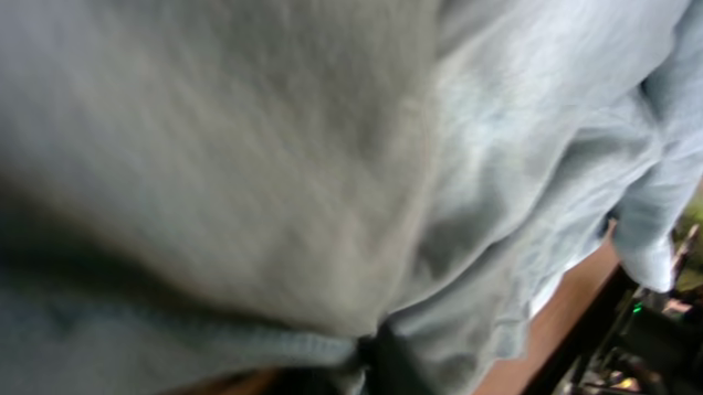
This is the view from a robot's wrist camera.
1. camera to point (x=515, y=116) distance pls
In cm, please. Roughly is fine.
10 centimetres
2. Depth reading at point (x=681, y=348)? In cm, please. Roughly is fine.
38 centimetres
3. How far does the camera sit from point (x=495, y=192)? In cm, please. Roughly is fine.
11 centimetres
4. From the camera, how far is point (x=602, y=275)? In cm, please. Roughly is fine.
40 centimetres
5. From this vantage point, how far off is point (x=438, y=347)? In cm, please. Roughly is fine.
14 centimetres
